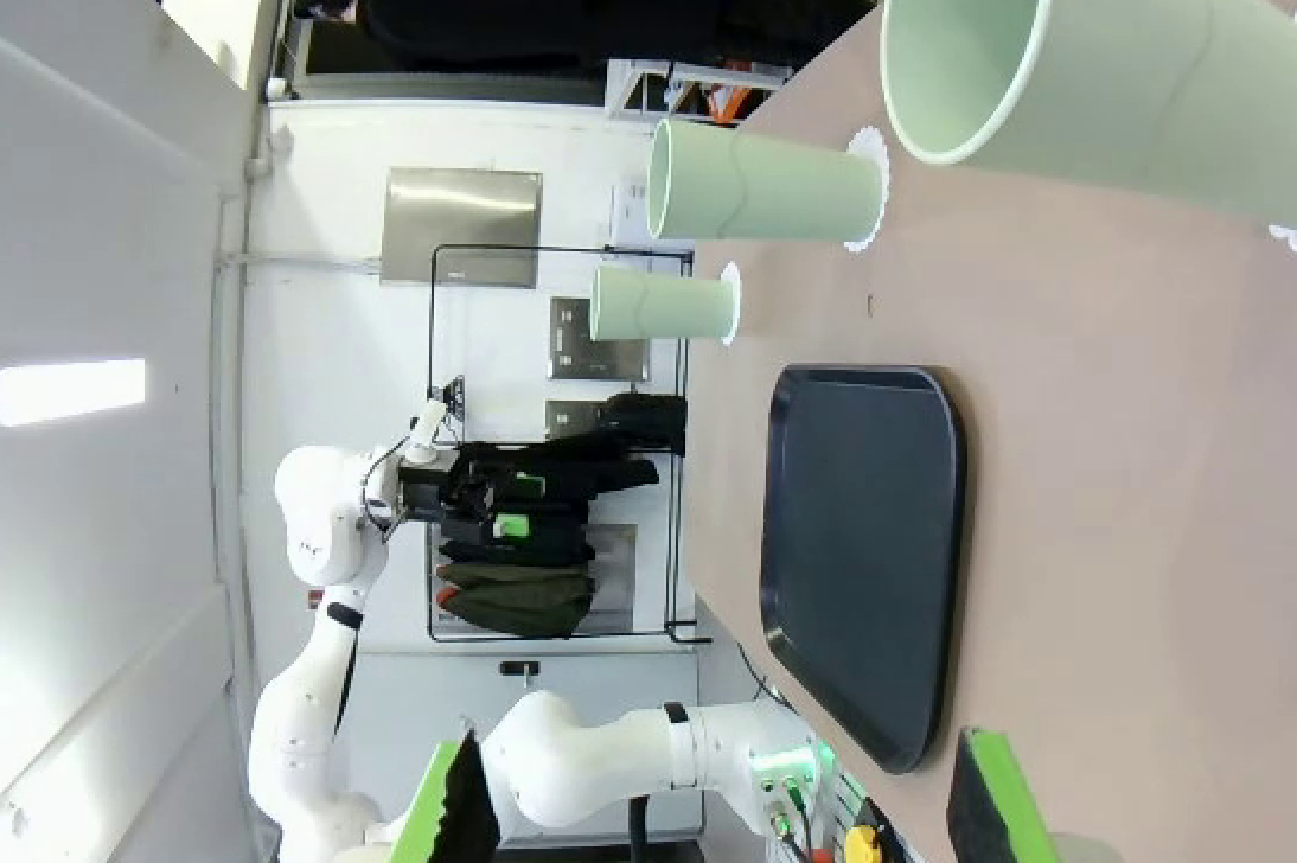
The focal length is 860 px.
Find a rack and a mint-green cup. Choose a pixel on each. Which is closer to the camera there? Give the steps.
Rack: pixel (676, 624), depth ≈ 468.1 cm
Mint-green cup: pixel (634, 304), depth ≈ 89.0 cm
Depths: 89.0 < 468.1
Closer to the camera: mint-green cup
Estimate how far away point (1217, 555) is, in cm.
29.4
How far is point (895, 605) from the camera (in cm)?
56.6
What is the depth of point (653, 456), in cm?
448.5
